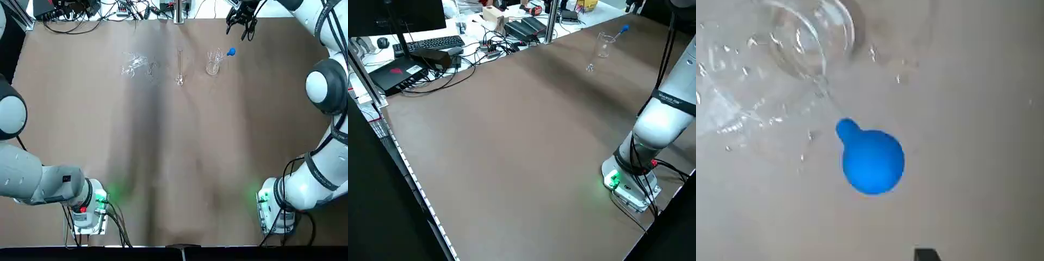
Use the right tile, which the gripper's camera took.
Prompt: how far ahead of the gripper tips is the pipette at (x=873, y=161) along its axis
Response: 5.5 cm

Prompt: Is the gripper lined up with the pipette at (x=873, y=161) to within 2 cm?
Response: no

